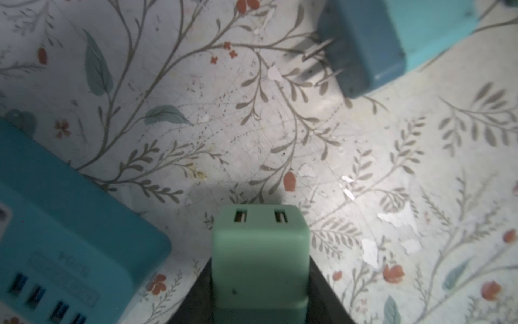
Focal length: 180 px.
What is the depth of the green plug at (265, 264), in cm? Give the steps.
Actual size ≈ 3.9 cm
Edges: (211, 264), (309, 264)
Size in the image = 309 - 211 = 98 px
Distance = focal length * actual size / size in the image = 180 * 3.9 / 98 = 7.2 cm
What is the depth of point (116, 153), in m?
0.105
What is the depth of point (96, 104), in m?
0.102
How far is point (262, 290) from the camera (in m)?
0.073
